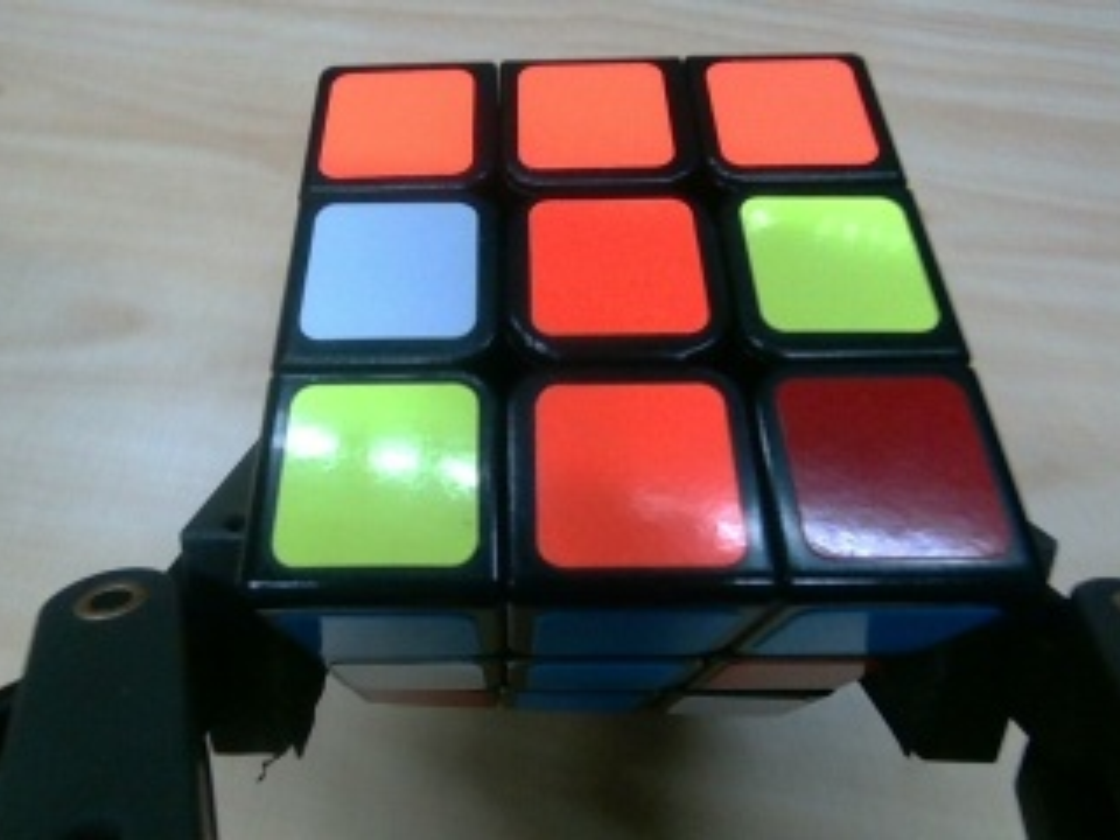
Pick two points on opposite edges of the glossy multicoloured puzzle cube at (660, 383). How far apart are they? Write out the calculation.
Real span ≈ 5.7 cm
Endpoints: (271, 383), (974, 383)
Span in pixels = 974 - 271 = 703 px
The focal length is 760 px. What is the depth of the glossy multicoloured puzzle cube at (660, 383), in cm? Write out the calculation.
Depth = focal length × real span / span in pixels = 760 × 5.7 / 703 = 6.2 cm
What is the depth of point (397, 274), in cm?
6.7
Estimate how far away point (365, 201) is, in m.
0.07
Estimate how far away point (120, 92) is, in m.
0.19
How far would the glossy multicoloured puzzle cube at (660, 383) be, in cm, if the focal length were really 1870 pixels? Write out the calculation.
Depth = focal length × real span / span in pixels = 1870 × 5.7 / 703 = 15.2 cm
